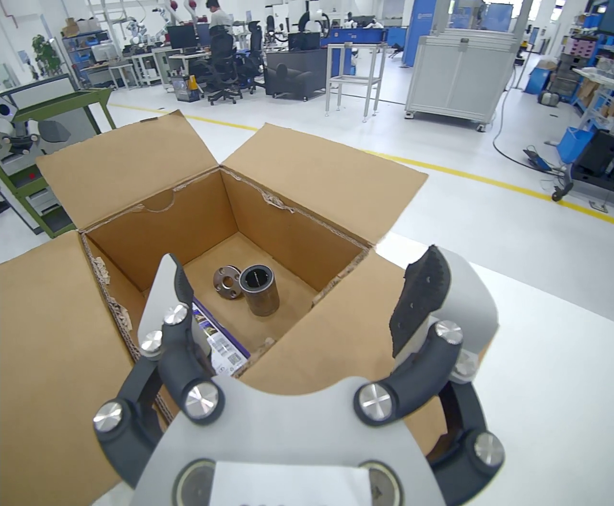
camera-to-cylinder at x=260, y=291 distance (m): 0.32
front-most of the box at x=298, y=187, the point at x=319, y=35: box at x=298, y=187
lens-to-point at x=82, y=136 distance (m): 1.32
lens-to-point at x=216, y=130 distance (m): 2.84
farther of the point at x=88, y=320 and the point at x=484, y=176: point at x=484, y=176
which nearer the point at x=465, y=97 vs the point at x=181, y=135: point at x=181, y=135
